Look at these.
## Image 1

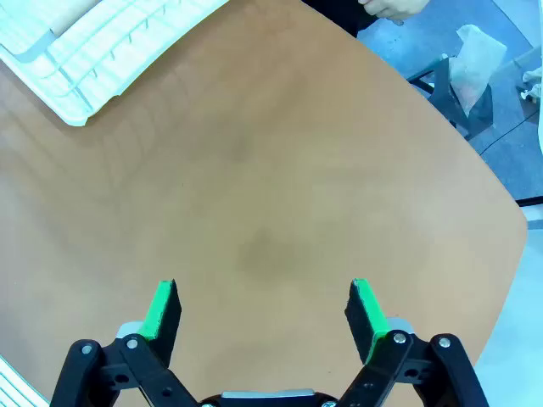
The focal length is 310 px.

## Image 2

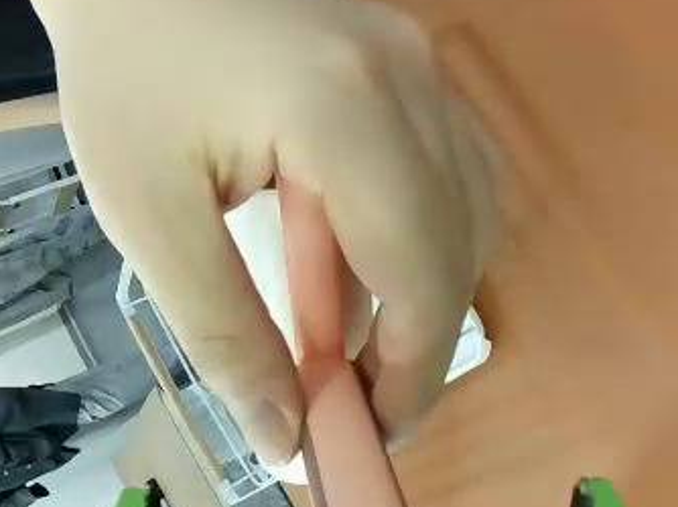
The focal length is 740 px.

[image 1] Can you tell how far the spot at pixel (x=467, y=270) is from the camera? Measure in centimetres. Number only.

35.4

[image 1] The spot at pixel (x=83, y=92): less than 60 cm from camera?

Yes.

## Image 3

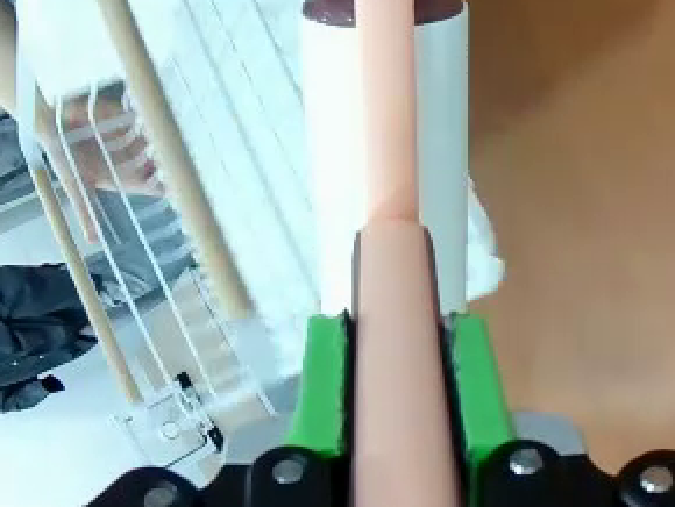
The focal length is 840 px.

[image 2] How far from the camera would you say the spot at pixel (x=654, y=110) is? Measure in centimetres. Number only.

42.4

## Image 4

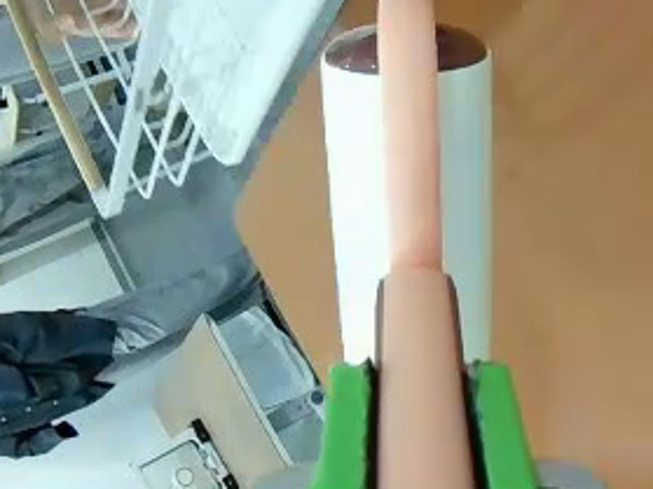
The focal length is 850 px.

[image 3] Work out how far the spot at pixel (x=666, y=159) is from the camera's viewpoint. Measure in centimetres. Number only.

51.6

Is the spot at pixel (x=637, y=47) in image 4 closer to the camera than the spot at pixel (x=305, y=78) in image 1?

No.

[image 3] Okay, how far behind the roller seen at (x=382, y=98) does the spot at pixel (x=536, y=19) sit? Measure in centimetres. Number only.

38.5

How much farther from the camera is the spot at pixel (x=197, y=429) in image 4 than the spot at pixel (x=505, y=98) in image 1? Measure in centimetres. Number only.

101.0

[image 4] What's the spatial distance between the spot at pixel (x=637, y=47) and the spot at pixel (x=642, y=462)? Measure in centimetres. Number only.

34.6

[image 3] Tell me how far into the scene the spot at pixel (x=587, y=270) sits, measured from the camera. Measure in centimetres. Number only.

63.0

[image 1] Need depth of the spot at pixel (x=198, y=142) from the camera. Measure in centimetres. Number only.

31.0

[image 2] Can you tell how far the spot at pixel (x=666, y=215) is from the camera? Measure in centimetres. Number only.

44.2

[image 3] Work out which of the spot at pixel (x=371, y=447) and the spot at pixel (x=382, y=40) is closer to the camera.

spot at pixel (x=371, y=447)

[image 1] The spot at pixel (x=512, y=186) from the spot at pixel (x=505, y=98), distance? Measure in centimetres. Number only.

60.9

